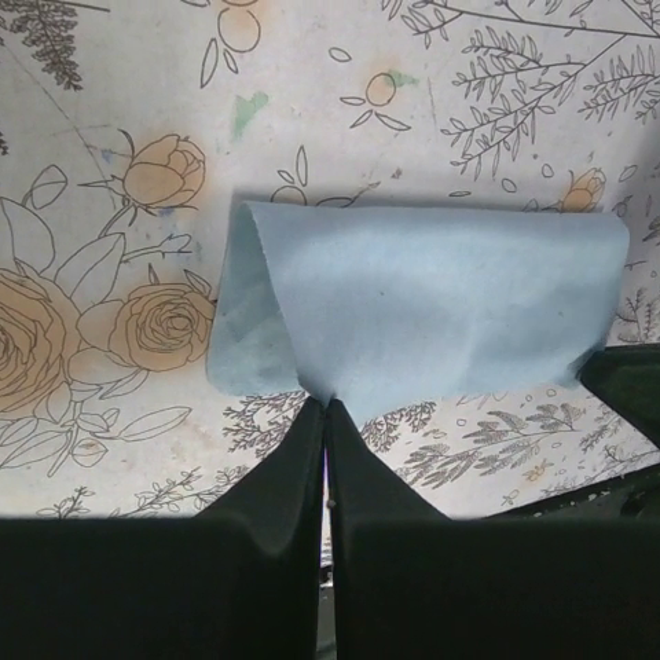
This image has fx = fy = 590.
[request] How deep is the light blue cloth located at (395,308) relative to the fingertips, in the gripper's pointing direction?
[reply] 2.8 centimeters.
[request] For alignment with the light blue cloth located at (395,308), what lateral step should the arm take?
[reply] My estimate is 1.8 centimeters right.
